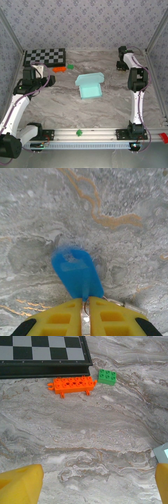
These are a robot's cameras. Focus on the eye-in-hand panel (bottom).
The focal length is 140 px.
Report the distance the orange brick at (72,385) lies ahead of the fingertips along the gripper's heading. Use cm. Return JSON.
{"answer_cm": 26.7}

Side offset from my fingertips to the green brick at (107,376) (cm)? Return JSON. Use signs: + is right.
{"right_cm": 2.3}

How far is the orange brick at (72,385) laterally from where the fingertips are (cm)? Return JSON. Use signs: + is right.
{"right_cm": -6.2}

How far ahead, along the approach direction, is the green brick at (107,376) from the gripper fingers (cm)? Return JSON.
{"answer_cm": 31.5}

